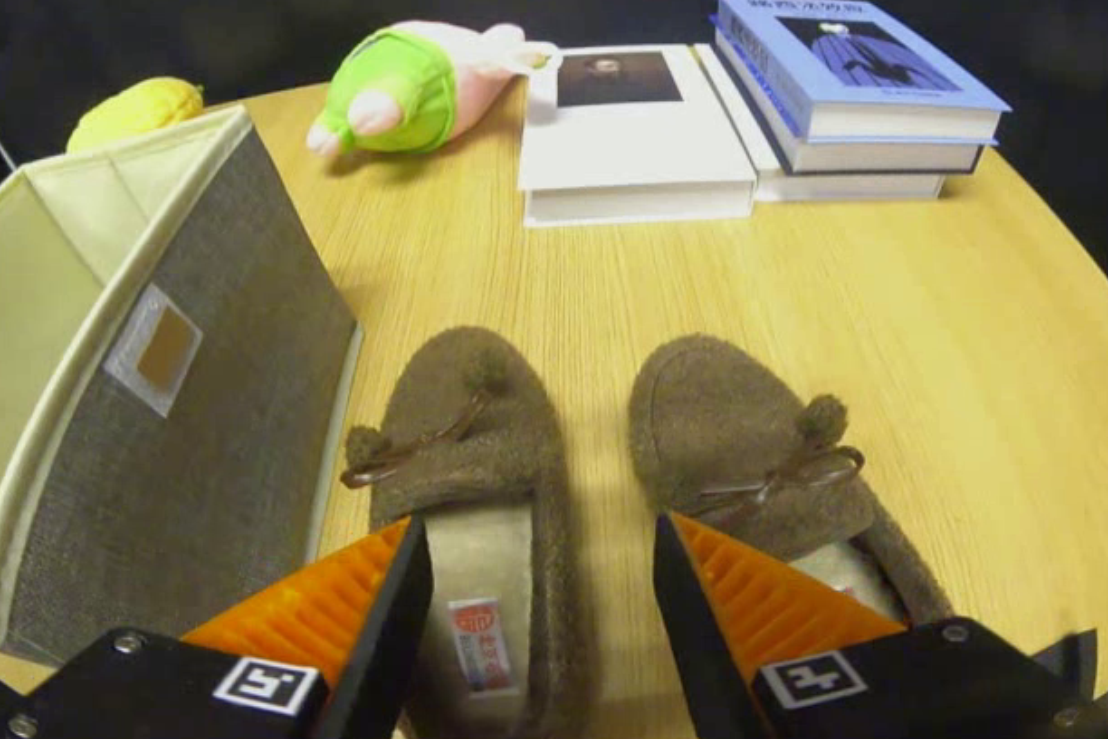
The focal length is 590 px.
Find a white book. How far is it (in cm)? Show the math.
Pixel: (627, 138)
Edges: (522, 138), (733, 130)
Apparent size = √((733 - 522)² + (138 - 130)²) = 211 px
Physical size ≈ 16.3 cm
Depth = focal length · physical size / apparent size = 590 · 16.3 / 211 = 45.6 cm
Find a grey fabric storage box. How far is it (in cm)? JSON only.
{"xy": [80, 460], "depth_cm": 12.4}
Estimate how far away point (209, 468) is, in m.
0.186
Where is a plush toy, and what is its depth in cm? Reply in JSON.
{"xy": [426, 75], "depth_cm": 41.6}
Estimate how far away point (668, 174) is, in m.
0.386
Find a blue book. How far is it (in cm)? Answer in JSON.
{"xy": [860, 80], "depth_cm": 34.2}
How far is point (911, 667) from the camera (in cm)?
5.5
